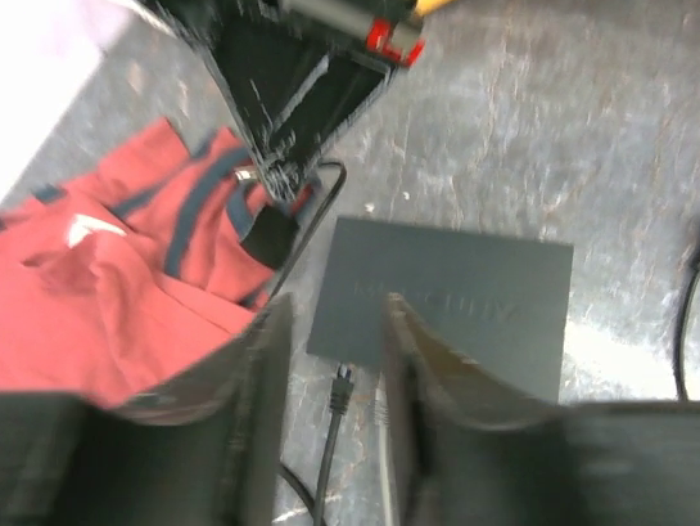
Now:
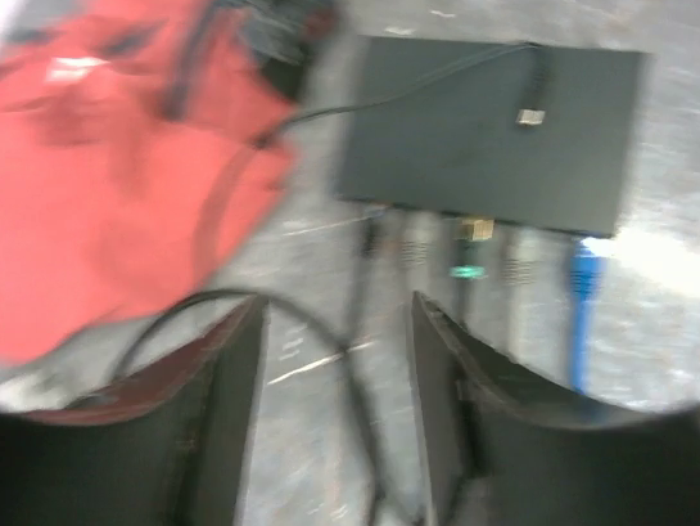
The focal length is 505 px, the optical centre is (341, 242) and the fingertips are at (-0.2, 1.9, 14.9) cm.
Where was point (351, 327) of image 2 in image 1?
[322, 479]
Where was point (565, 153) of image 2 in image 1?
[510, 328]
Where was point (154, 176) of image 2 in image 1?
[145, 331]
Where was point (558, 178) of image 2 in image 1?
[505, 350]
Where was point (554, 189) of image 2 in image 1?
[502, 360]
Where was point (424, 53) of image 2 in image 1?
[389, 233]
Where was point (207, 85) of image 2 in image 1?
[198, 249]
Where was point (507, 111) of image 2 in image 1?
[459, 288]
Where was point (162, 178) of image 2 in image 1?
[152, 332]
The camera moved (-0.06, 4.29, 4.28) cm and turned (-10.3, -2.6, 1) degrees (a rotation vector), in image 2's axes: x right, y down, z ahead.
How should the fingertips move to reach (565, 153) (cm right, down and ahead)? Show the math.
Match in image 1: (510, 328)
Lens distortion: small
Without the rotation = (510, 328) rotated by (10.3, 2.6, -1) degrees = (534, 234)
Disparity in y = 234 − 153 = 81 px
Pixels from centre = 234 − 242 = -8 px
Depth = (focal length × move down − pixels from centre × move ahead) / disparity = (505 × 4.29 − (-8) × 4.28) / 81 = (2166.45 − (-34.24)) / 81 = 2200.69 / 81 = 27.2 cm
Right of the camera = (x − centre x) × depth / focal length = (565 − 341) × 27.2 / 505 = 12.1 cm
Down from the camera = (y − centre y) × depth / focal length = (153 − 242) × 27.2 / 505 = -4.8 cm
Offset = (right, down, depth) − fingertips = (12.1, -4.8, 27.2) − (-0.2, 1.9, 14.9) = (12.3, -6.7, 12.3) cm
If I closed now, would that point be between the fingertips? no
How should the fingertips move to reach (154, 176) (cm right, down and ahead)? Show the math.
Match in image 1: (145, 331)
Lens distortion: small
Without the rotation = (145, 331) rotated by (10.3, 2.6, -1) degrees = (175, 242)
Disparity in y = 242 − 176 = 66 px
Pixels from centre = 242 − 242 = 0 px
Depth = (focal length × move down − pixels from centre × move ahead) / disparity = (505 × 4.29 − 0 × 4.28) / 66 = (2166.45 − 0) / 66 = 2166.45 / 66 = 32.8 cm
Right of the camera = (x − centre x) × depth / focal length = (154 − 341) × 32.8 / 505 = -12.1 cm
Down from the camera = (y − centre y) × depth / focal length = (176 − 242) × 32.8 / 505 = -4.3 cm
Offset = (right, down, depth) − fingertips = (-12.1, -4.3, 32.8) − (-0.2, 1.9, 14.9) = (-11.9, -6.2, 17.9) cm
If I closed now, would that point be between the fingertips? no
